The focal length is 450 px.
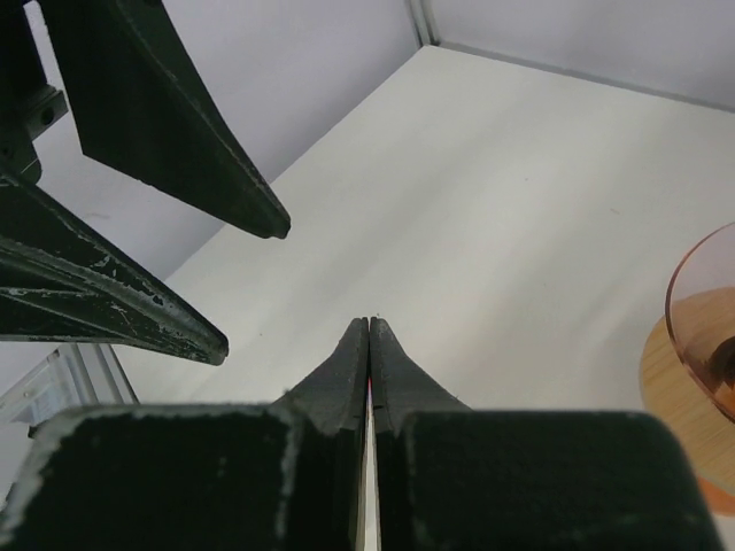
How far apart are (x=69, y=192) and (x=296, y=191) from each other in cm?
30.0

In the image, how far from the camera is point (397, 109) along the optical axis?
0.704 m

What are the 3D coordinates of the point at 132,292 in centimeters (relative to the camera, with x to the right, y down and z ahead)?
(-5.8, 0.3, 10.8)

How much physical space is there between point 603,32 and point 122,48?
24.27 inches

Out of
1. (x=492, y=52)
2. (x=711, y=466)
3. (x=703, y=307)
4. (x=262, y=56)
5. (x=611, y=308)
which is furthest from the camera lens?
(x=492, y=52)

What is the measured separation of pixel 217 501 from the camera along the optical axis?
0.098 ft

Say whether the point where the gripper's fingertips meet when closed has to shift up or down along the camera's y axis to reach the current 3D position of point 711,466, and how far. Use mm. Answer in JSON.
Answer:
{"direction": "down", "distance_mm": 76}

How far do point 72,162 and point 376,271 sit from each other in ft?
1.355

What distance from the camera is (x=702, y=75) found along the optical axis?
0.505 m

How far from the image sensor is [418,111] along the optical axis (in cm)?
68.2

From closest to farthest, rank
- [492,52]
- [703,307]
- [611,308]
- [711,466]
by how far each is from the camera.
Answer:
1. [711,466]
2. [703,307]
3. [611,308]
4. [492,52]

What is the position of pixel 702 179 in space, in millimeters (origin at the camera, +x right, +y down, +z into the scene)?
(340, -102, 458)

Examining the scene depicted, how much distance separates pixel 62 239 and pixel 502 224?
472 mm

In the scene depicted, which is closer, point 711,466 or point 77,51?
point 77,51

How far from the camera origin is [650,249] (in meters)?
0.436

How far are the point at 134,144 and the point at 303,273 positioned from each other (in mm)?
439

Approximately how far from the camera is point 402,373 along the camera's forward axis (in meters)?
0.097

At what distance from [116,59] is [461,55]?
0.710m

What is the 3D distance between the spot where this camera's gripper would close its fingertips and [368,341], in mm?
30

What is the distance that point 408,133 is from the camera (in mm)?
663

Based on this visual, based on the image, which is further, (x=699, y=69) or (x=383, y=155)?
(x=383, y=155)

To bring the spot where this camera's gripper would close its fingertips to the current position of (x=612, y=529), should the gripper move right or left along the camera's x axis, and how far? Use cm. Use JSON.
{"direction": "right", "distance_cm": 1.7}

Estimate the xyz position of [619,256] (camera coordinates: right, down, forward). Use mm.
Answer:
(246, -21, 444)

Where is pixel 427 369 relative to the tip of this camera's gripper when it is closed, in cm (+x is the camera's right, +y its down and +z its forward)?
(5.6, 7.4, 30.0)

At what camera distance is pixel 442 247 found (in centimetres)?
52.6

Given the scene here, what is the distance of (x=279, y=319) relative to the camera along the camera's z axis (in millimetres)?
554

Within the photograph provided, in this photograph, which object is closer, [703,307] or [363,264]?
[703,307]
